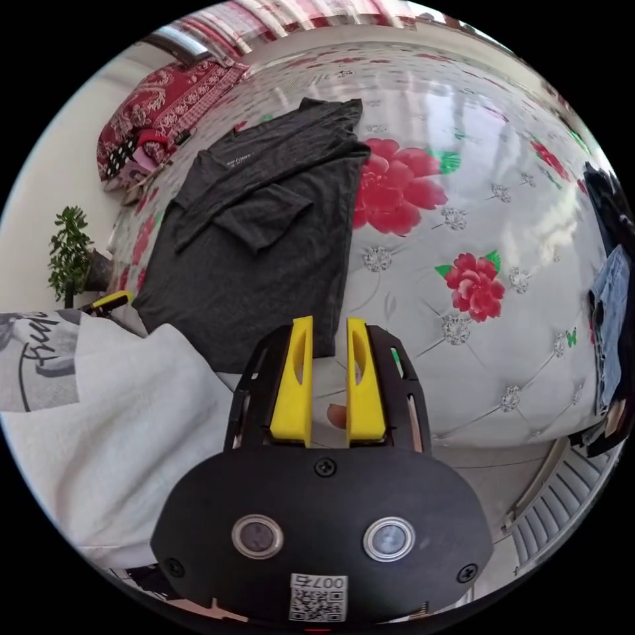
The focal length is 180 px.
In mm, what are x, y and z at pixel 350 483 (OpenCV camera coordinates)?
(9, 44, 40)

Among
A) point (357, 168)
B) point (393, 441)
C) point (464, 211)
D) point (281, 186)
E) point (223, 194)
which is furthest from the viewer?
point (223, 194)

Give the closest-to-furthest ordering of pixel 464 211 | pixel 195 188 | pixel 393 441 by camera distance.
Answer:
pixel 393 441 → pixel 464 211 → pixel 195 188

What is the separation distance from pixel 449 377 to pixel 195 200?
63.8 cm

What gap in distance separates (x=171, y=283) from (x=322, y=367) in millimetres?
402

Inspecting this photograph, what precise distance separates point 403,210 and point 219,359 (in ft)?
1.183

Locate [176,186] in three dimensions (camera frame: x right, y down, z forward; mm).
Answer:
(-521, -506, 439)

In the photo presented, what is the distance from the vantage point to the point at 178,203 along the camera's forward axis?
15.20 inches

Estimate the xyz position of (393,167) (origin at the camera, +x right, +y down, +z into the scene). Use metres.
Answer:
(0.119, -0.250, 0.216)

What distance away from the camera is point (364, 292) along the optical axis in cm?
22.4

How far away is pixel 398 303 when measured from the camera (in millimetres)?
209

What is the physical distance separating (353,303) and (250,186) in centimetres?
30.8

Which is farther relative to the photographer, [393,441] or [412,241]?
[412,241]

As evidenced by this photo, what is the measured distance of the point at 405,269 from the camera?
0.687 ft

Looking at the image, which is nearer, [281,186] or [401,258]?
[401,258]

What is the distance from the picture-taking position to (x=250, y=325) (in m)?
0.267

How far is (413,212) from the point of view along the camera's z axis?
0.207 meters

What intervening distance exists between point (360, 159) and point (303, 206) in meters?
0.128

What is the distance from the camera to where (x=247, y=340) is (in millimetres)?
267

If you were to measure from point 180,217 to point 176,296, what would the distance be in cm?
24.1

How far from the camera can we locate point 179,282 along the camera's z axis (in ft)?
1.116

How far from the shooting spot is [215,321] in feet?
0.950
